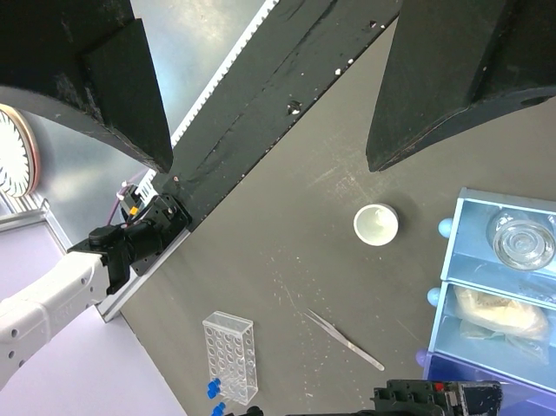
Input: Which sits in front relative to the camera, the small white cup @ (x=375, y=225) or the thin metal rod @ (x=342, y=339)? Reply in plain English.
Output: Comparing how far the small white cup @ (x=375, y=225) and the thin metal rod @ (x=342, y=339) are from the camera, the nearer is the small white cup.
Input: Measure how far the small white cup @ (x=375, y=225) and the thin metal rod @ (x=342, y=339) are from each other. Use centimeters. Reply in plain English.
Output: The estimated distance from the thin metal rod @ (x=342, y=339) to the small white cup @ (x=375, y=225) is 17.5 cm.
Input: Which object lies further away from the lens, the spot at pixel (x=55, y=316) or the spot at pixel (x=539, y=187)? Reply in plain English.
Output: Between the spot at pixel (x=55, y=316) and the spot at pixel (x=539, y=187), the one lying at greater depth is the spot at pixel (x=55, y=316).
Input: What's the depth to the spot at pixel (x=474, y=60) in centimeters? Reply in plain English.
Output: Measured from the camera, the spot at pixel (x=474, y=60) is 7.3 cm away.
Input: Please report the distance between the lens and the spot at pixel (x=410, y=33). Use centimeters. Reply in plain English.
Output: The scene depth at the spot at pixel (x=410, y=33) is 10.5 cm.
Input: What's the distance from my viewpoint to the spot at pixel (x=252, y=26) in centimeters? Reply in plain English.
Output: In camera coordinates, the spot at pixel (x=252, y=26) has a depth of 41.5 cm.
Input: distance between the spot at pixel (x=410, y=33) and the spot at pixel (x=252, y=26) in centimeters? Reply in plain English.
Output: The distance from the spot at pixel (x=410, y=33) to the spot at pixel (x=252, y=26) is 36.0 cm.
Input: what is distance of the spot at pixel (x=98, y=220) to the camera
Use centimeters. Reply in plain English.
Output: The spot at pixel (x=98, y=220) sits 69.3 cm from the camera.
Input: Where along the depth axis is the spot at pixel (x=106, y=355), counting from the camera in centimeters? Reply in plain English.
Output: From where the picture was taken, the spot at pixel (x=106, y=355) is about 73.4 cm away.
